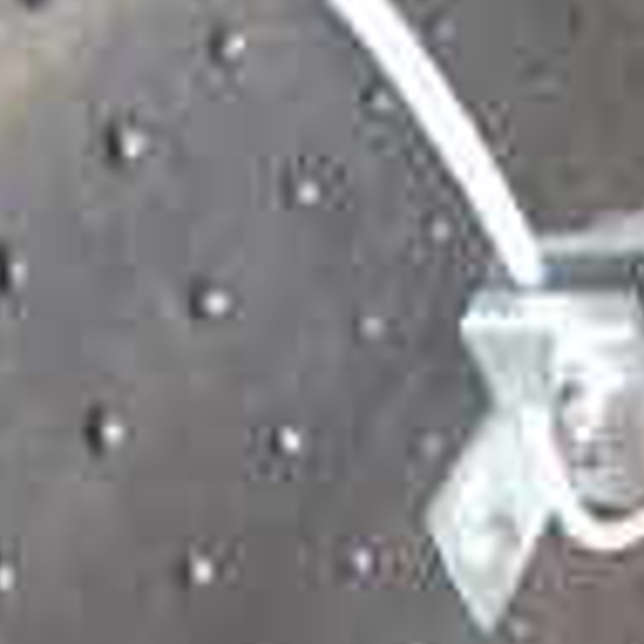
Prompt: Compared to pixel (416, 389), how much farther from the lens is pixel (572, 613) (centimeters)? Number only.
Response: 3.2

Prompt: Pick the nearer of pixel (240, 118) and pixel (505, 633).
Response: pixel (240, 118)

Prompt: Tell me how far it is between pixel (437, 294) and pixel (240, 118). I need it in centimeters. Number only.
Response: 5.5

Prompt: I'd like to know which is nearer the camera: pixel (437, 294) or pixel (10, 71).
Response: pixel (10, 71)

